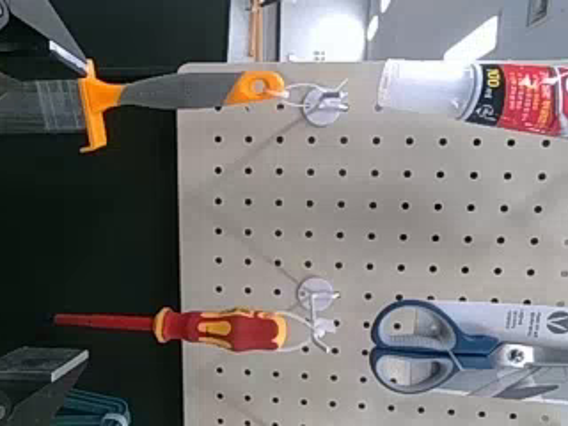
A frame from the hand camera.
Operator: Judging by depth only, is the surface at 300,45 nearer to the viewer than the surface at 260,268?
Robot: nope
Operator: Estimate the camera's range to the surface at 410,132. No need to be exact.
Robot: It's about 35 centimetres away.
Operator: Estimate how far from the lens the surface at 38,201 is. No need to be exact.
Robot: 39 centimetres, roughly.
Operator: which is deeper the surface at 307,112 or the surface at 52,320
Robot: Probably the surface at 52,320.
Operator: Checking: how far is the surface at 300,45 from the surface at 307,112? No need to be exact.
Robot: approx 14 centimetres
